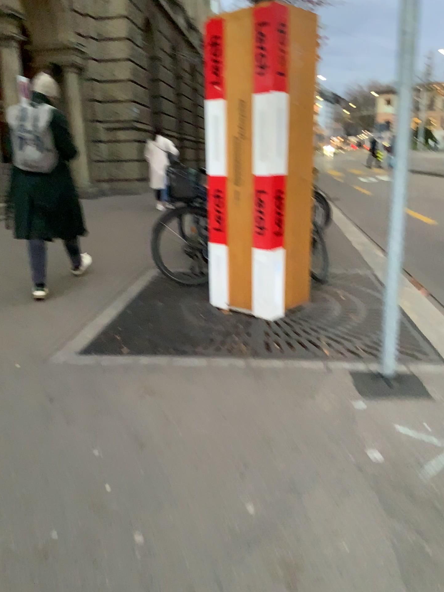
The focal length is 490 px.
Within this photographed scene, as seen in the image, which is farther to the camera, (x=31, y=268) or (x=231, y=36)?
(x=31, y=268)

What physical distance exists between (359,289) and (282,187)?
138 cm

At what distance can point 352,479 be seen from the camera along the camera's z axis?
1777 mm

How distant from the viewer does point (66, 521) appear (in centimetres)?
160

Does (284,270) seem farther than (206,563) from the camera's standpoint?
Yes

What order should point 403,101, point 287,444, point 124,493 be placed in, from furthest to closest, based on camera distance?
point 403,101
point 287,444
point 124,493

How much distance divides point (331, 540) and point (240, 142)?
2.57 m

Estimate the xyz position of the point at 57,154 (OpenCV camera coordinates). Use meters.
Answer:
(-1.32, -1.14, 3.94)

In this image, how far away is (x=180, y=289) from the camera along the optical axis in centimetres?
431

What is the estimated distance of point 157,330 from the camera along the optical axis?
3.34m

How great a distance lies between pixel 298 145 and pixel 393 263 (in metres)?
1.30

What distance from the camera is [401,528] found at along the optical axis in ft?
5.09

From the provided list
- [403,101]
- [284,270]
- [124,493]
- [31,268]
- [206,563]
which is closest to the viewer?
[206,563]

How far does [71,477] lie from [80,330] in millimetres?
1639

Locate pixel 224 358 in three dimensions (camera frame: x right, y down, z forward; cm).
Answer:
(1, 36, 285)

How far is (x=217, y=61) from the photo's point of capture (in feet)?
10.9

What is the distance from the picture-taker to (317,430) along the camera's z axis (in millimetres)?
2092

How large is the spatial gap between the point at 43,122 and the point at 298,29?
2.01 metres

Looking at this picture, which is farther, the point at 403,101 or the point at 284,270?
the point at 284,270

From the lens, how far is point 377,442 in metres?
2.01

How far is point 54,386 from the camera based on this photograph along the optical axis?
2542mm

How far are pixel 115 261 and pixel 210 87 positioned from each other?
215 cm

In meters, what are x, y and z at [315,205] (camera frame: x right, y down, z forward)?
(0.89, -0.87, 4.71)
